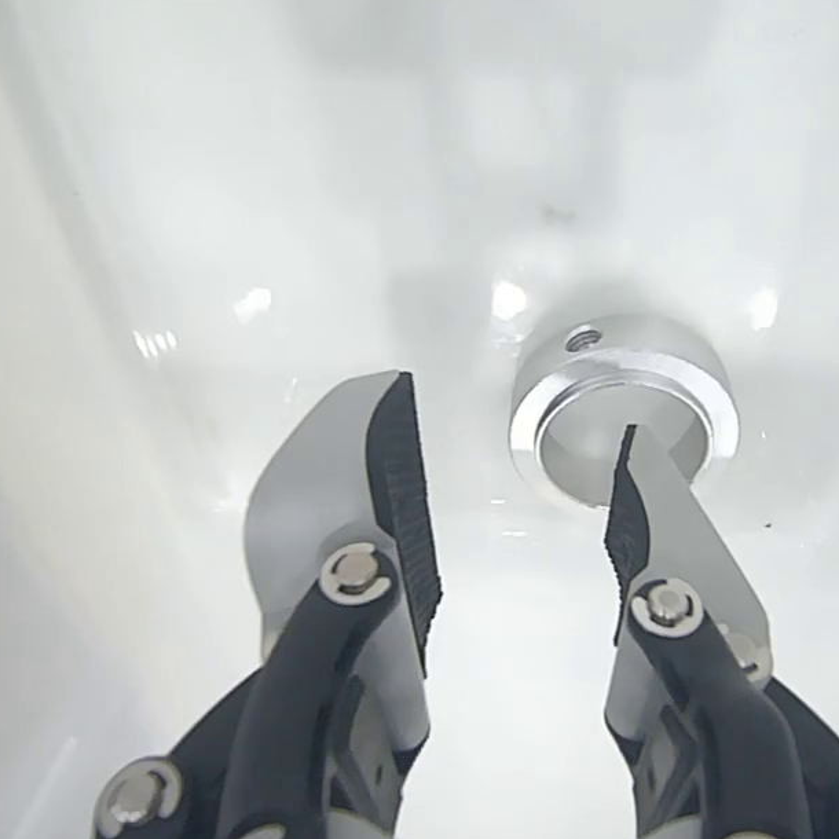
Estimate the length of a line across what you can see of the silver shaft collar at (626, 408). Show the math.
True span: about 4.7 cm
Opposite edges: (511, 406), (738, 411)
Apparent span = sqrt((738 - 511)^2 + (411 - 406)^2) = 227 px
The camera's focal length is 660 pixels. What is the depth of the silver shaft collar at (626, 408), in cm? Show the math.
Distance from the camera = focal length * true span / apparent span = 660 * 4.7 / 227 = 13.7 cm
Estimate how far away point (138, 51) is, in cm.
10.8
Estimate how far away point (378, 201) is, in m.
0.124
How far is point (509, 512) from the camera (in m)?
0.176
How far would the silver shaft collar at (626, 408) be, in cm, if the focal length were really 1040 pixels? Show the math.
Distance from the camera = focal length * true span / apparent span = 1040 * 4.7 / 227 = 21.5 cm
